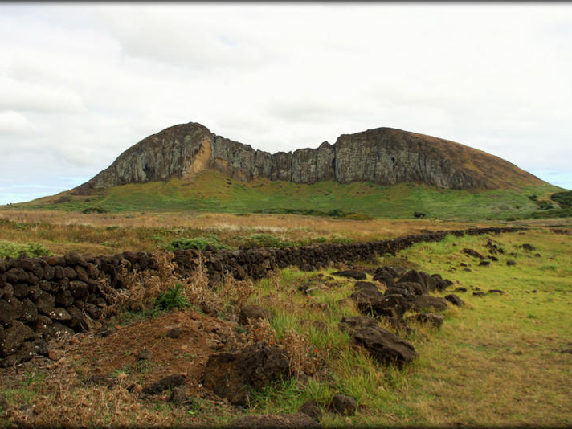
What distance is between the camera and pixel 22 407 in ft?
13.2

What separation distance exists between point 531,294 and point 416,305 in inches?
247

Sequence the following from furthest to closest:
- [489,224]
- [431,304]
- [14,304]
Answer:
1. [489,224]
2. [431,304]
3. [14,304]

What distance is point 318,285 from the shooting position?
11.5 m

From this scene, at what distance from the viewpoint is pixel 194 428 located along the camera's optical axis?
389 cm

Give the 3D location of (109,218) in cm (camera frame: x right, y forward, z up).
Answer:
(-1490, 3028, -34)

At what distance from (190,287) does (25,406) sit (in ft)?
13.2

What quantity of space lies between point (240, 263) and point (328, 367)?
7066mm

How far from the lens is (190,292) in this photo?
790 cm

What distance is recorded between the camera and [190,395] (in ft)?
15.2

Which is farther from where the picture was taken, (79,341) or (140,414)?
(79,341)

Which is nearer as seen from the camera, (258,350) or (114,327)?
(258,350)

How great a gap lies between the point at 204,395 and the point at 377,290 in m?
6.76

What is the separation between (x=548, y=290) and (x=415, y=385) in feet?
37.8

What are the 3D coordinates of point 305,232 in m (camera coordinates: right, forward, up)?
(1.40, 26.07, -1.33)

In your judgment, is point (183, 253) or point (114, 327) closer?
point (114, 327)

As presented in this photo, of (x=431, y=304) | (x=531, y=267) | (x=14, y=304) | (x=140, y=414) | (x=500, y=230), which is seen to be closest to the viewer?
(x=140, y=414)

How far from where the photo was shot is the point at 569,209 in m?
79.6

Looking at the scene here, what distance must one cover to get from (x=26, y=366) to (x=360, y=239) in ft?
71.1

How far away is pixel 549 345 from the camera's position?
693 centimetres

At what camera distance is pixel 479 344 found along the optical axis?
23.4ft

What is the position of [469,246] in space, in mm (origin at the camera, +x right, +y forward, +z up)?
(13457, 26708, -2358)

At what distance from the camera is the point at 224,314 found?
788 centimetres
